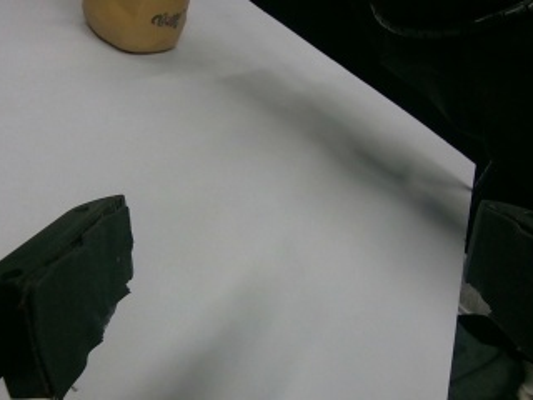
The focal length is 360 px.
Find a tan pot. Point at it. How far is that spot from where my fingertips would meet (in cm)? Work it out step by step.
Where the fingertips would meet: at (297, 220), depth ≈ 11.2 cm
Tan pot: at (139, 25), depth ≈ 28.5 cm
Ahead = object depth - fingertip depth = 28.5 - 11.2 = 17.3 cm
Right of the fingertips ≈ -10.9 cm
Down from the fingertips ≈ -14.5 cm
Total distance = sqrt(ahead^2 + right^2 + down^2) = sqrt(17.3^2 + (-10.9)^2 + (-14.5)^2) = 25.1 cm
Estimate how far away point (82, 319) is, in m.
0.071
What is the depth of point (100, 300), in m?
0.077
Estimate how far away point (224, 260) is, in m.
0.198
